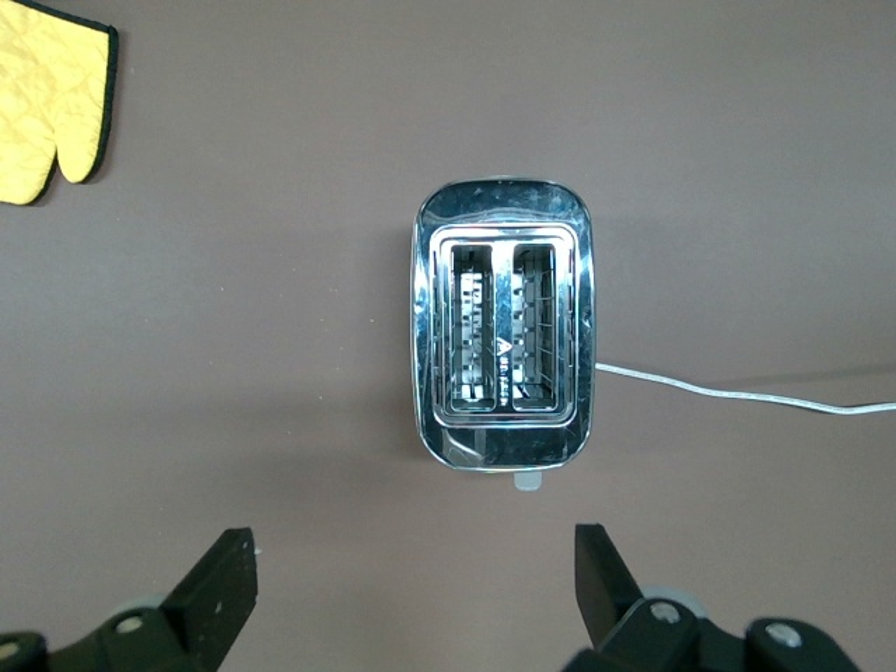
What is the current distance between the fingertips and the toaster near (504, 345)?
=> 30.6 centimeters.
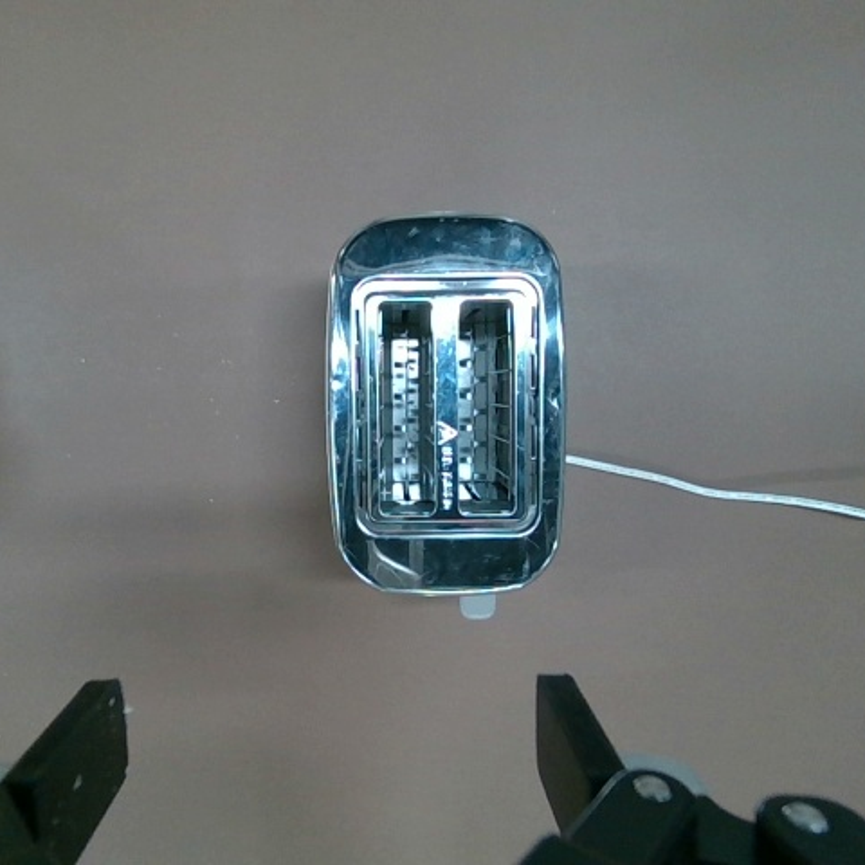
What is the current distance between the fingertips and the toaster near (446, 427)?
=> 30.5 centimeters.
